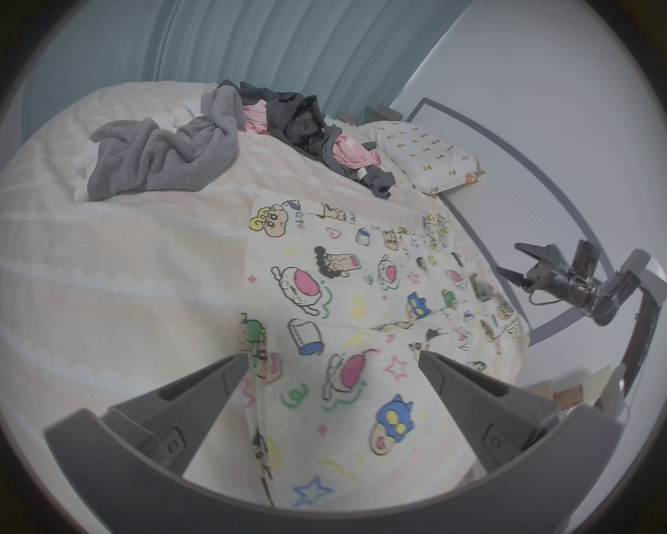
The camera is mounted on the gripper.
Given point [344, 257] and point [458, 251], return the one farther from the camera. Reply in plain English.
Point [458, 251] is the farther one.
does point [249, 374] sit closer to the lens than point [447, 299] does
yes
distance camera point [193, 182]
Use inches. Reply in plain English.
The camera is 6.7 inches from point [193, 182].
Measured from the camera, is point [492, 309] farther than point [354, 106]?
no
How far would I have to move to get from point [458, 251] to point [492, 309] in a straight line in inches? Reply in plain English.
6.9 inches or so.
